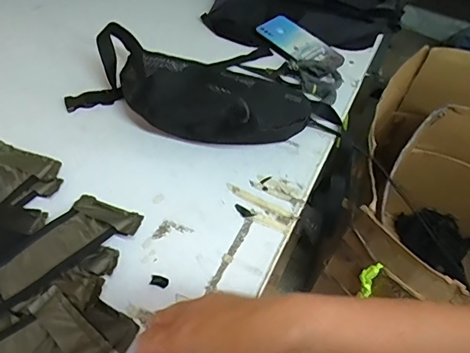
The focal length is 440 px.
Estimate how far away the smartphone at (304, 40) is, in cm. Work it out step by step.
Edge pixels: (265, 22), (336, 69)
True span parallel to the image plane ≈ 15.4 cm
Apparent span = sqrt((336 - 265)^2 + (69 - 22)^2) = 85 px
Depth = focal length * true span / apparent span = 440 * 15.4 / 85 = 79.7 cm
